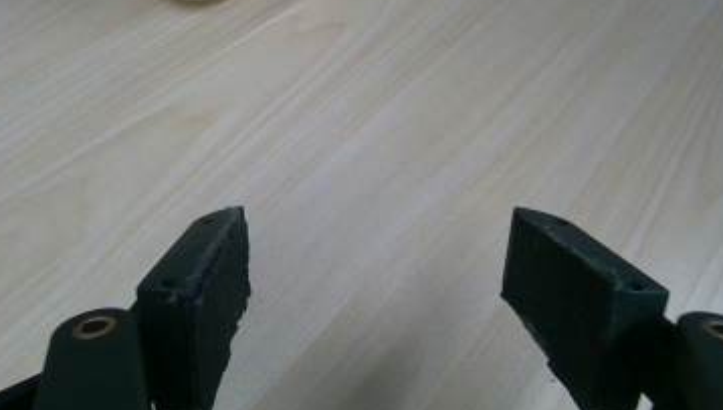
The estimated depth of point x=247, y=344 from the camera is 5.4in.
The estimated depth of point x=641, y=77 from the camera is 7.9in.
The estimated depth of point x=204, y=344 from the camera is 2.8in.
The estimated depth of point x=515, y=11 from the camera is 8.7in.
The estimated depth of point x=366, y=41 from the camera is 8.2in.
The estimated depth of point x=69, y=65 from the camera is 7.7in.
